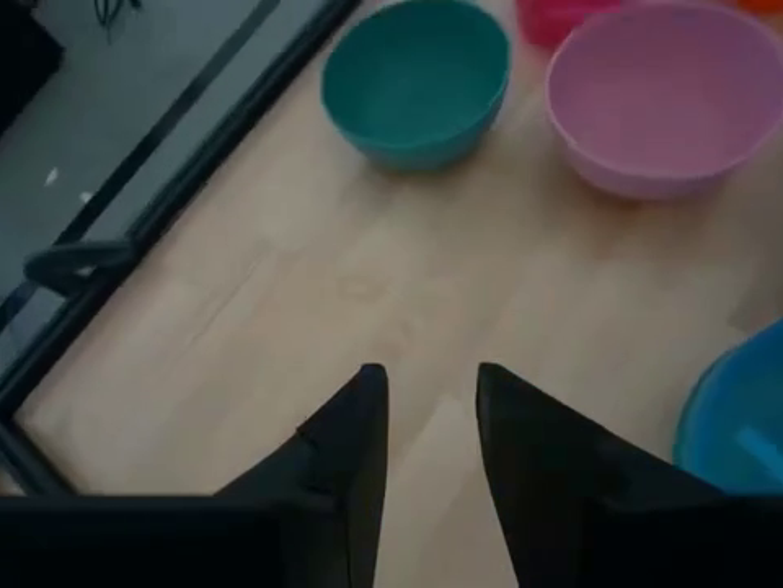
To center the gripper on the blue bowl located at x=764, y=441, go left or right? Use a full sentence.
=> Relative to the gripper, the blue bowl located at x=764, y=441 is on the right.
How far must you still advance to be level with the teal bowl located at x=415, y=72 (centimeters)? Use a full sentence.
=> The approach depth from the fingertips to the teal bowl located at x=415, y=72 is about 40.7 centimeters.
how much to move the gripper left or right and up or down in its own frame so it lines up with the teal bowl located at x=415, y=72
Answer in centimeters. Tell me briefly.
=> Move the gripper 1.2 centimeters right and 8.4 centimeters up.
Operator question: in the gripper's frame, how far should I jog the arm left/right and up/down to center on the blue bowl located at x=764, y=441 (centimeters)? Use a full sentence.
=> It's 18.7 centimeters right and 10.9 centimeters down in the gripper's frame.
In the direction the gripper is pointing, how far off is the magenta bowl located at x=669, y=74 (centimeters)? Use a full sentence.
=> The magenta bowl located at x=669, y=74 lies ahead of the gripper tips, along the gripper axis, by 33.7 centimeters.
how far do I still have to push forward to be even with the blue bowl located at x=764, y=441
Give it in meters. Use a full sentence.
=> Along where the gripper points, the separation between its tips and the blue bowl located at x=764, y=441 is 0.137 meters.
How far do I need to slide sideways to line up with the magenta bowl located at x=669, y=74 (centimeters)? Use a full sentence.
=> Compared with the fingertips, the magenta bowl located at x=669, y=74 sits off to the side by 20.2 centimeters right.
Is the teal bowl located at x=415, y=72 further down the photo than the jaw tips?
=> No.
